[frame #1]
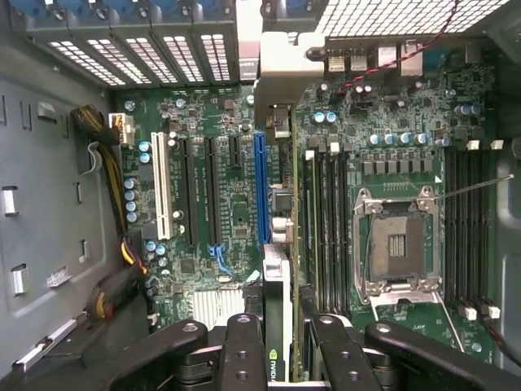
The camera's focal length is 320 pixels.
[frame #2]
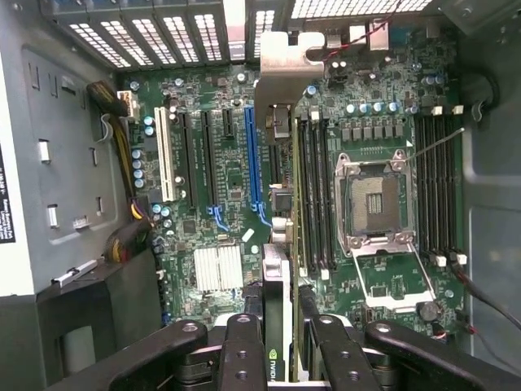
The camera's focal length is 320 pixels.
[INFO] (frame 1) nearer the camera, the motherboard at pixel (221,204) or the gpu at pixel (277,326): gpu
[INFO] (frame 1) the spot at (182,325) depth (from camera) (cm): 10.2
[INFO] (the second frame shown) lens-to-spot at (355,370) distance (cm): 7.7
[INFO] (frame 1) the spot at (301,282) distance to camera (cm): 27.6
